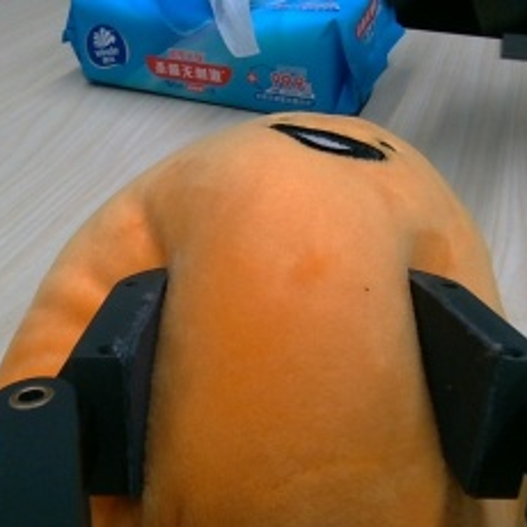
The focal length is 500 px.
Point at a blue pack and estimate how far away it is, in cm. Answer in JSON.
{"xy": [266, 56], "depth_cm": 28.9}
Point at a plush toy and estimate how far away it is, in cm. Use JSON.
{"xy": [255, 420], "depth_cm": 7.7}
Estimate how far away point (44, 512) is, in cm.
4.8
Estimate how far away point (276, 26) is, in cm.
27.8
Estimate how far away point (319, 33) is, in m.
0.272
